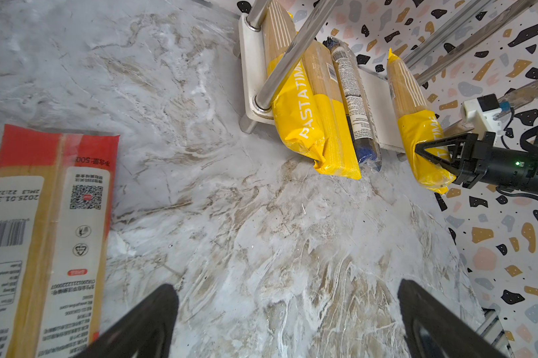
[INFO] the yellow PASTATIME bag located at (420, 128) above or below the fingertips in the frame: above
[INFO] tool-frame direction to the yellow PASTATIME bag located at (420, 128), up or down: down
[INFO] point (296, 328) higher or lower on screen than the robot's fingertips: lower
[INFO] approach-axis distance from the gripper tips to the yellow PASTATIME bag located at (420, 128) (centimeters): 34
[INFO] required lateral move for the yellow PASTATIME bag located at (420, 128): right
